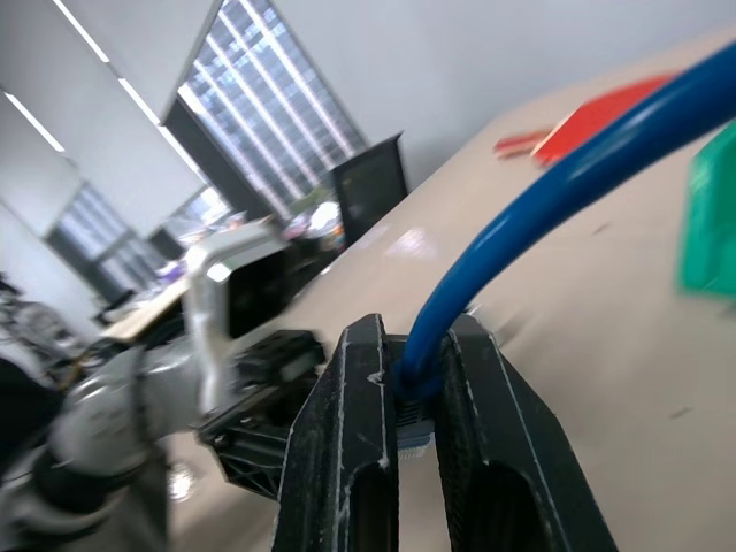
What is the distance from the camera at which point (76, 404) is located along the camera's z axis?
268mm

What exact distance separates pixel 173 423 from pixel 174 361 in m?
0.041

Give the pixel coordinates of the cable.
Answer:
(551,173)

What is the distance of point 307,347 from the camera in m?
0.222

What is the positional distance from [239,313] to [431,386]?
146mm

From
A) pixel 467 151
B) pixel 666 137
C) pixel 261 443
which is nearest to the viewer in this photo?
pixel 666 137

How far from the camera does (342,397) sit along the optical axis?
0.066m

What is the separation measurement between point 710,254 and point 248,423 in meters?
0.228

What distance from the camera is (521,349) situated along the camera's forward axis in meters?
0.280

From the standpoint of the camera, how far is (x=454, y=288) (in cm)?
6.3

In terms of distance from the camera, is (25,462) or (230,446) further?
(25,462)

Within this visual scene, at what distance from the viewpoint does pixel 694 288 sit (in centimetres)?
22.8

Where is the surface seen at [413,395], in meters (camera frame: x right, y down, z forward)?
(0.009, 0.021, 0.079)

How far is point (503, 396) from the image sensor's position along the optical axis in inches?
2.58

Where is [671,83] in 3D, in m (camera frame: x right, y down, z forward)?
(0.030, -0.018, 0.043)

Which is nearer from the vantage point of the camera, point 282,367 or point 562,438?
point 562,438

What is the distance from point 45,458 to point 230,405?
0.501 feet

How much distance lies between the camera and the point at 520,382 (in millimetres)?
69
